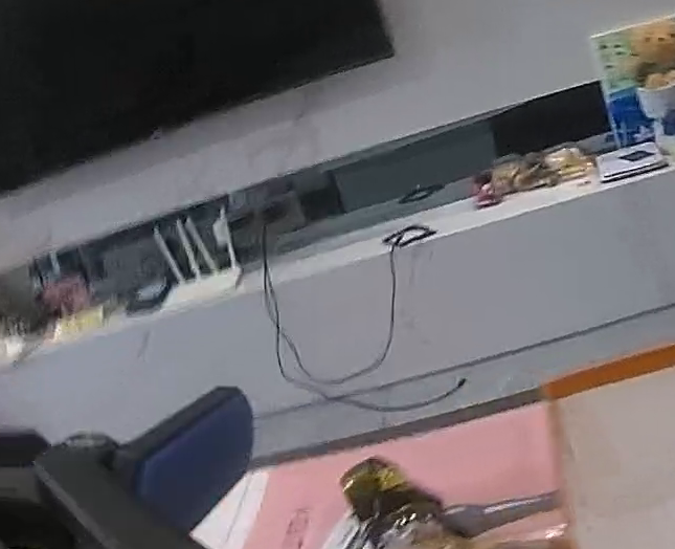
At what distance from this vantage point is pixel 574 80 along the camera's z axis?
1.787 meters

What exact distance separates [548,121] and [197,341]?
998 millimetres

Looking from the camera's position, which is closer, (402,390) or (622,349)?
(622,349)

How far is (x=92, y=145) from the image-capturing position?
6.405 ft

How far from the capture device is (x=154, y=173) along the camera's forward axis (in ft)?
6.728

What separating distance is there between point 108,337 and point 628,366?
164.0cm

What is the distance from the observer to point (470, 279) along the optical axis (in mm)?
1693

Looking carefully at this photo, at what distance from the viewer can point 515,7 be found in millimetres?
1752

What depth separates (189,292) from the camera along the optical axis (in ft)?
6.362

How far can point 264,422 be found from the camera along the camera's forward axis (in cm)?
188.5

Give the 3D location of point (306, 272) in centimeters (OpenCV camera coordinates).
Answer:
(-7.1, -0.3, 178.3)

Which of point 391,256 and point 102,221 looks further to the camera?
point 102,221

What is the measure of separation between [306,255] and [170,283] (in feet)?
1.295

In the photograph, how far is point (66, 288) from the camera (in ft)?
7.331

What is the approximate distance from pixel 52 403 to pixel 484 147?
1317 mm

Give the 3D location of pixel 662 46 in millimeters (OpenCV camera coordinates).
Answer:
(749, -532, 1675)

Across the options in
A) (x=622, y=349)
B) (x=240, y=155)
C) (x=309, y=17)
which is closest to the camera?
(x=622, y=349)

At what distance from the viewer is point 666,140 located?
5.296 feet

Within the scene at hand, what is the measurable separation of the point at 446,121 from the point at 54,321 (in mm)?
1239

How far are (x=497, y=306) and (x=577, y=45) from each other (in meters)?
0.653

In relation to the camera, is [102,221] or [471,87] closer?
[471,87]

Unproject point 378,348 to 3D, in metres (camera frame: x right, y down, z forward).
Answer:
(0.090, 0.166, 1.783)

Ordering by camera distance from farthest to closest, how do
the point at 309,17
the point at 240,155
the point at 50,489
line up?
the point at 240,155
the point at 309,17
the point at 50,489
